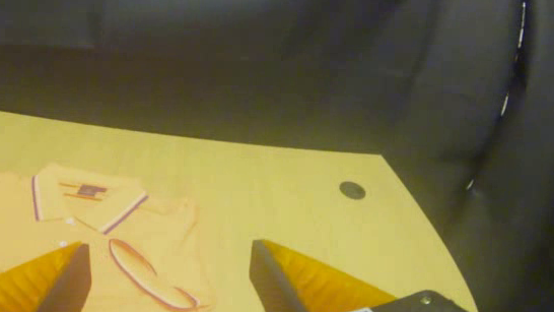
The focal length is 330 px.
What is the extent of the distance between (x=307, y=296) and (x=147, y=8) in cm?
54.7

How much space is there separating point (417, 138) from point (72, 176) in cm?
71.2

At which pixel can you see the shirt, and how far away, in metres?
(46, 225), 0.338 metres

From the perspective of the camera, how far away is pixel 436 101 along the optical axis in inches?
26.33

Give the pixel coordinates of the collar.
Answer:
(86, 205)

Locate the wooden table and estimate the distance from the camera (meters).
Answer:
(289, 192), 0.559 meters

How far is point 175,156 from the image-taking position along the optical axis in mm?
564

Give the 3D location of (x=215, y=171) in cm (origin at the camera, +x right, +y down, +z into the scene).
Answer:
(-10.6, 3.1, 55.9)

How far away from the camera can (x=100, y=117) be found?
0.570 m

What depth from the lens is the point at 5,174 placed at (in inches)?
14.51

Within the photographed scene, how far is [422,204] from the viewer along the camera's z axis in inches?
30.65

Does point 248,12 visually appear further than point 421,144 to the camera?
No

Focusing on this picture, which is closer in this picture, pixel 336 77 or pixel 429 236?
pixel 429 236

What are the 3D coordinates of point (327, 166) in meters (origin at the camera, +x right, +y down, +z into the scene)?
(0.104, 0.025, 0.657)

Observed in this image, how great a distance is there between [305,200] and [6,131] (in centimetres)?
58.2

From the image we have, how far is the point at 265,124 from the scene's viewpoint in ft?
2.144

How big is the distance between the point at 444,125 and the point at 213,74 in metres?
0.543

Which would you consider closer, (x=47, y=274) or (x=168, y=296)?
(x=47, y=274)

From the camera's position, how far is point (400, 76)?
2.149ft

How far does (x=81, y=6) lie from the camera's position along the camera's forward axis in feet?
1.426
